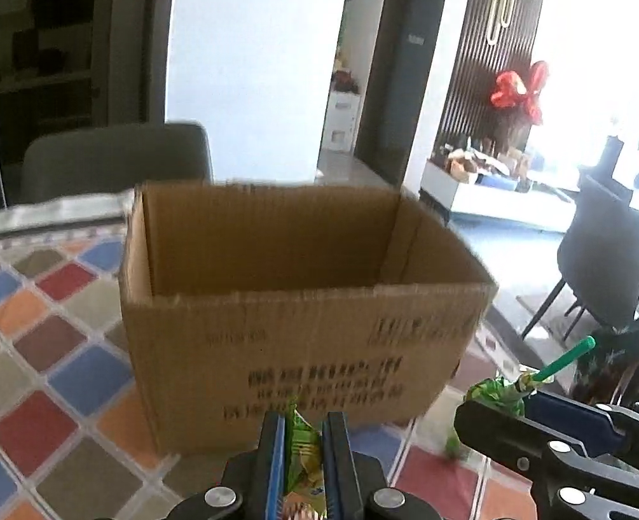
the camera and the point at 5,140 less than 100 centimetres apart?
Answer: no
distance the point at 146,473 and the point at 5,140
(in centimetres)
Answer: about 359.2 centimetres
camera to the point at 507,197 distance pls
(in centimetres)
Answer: about 246.3 centimetres
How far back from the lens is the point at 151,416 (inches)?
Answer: about 8.5 inches
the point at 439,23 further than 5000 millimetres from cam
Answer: no
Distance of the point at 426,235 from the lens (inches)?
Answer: about 12.8 inches
